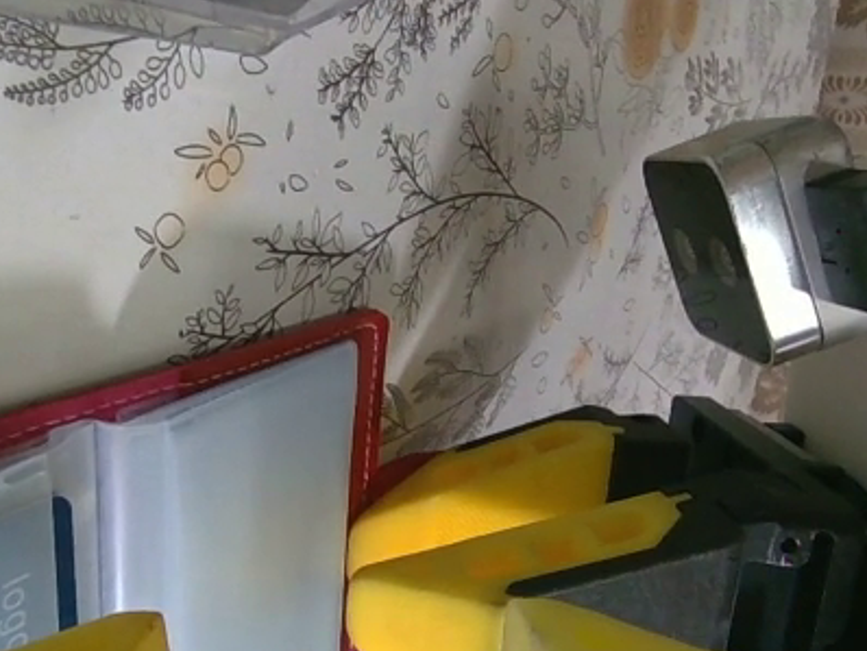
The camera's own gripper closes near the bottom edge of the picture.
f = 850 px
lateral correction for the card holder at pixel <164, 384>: left
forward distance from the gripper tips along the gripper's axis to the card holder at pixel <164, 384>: 5 cm
